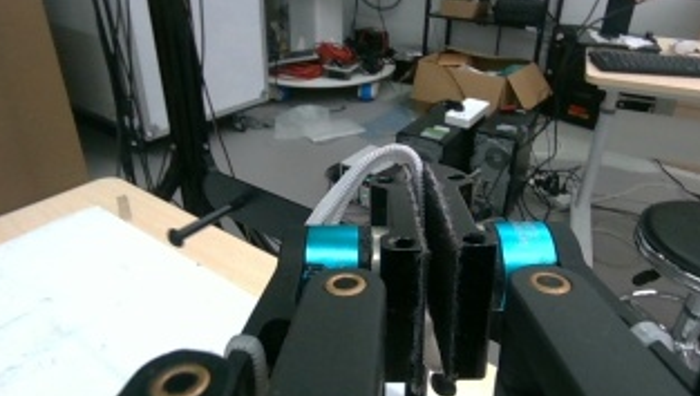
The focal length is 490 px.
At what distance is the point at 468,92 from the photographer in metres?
2.462

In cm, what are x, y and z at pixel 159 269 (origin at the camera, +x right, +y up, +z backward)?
(-18.7, -7.0, -48.6)

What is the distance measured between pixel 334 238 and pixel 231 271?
449 mm

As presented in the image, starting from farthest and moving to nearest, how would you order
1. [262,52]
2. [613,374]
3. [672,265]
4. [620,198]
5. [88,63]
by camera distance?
[262,52], [88,63], [620,198], [672,265], [613,374]

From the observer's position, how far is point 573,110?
258.5 centimetres

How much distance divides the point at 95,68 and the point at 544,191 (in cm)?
194.6

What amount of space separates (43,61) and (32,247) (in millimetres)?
1428

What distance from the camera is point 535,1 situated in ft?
8.506

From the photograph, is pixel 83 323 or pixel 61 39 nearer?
pixel 83 323

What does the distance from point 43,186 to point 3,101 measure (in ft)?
1.084

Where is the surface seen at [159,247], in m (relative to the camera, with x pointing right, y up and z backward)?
(-0.199, -0.051, -0.517)

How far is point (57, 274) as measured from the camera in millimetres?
479

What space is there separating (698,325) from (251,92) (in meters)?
2.015

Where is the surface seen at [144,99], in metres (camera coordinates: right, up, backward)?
(-0.770, 0.370, -1.840)

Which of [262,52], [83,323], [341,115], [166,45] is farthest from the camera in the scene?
[341,115]

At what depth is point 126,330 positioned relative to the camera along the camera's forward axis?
16.37 inches

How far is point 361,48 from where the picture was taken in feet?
10.065

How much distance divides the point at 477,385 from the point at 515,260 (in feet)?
1.036

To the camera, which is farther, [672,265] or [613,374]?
[672,265]

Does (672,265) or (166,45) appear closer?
(672,265)

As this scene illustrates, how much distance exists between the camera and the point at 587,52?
4.202ft

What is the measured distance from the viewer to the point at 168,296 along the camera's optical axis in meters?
0.452

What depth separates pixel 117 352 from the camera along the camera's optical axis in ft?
1.297
